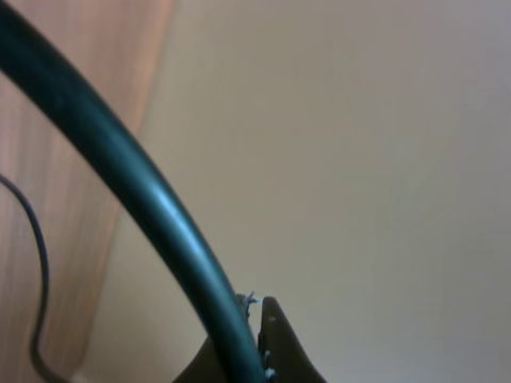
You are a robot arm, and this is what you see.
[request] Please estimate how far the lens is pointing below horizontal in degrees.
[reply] about 17 degrees
